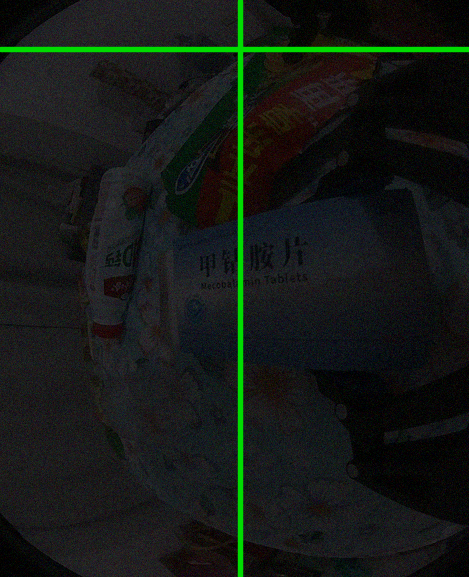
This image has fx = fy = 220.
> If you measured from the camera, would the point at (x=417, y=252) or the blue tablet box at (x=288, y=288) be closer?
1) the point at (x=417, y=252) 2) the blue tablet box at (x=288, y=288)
1)
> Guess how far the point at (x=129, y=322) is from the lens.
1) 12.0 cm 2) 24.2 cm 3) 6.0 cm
2)
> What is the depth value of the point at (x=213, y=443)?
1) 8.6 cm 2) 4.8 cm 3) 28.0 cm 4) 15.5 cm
4)
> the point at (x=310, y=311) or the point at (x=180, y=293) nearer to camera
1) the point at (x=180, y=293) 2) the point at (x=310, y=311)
2)
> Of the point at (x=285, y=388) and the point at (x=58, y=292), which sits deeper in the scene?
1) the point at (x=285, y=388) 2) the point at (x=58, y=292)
2)
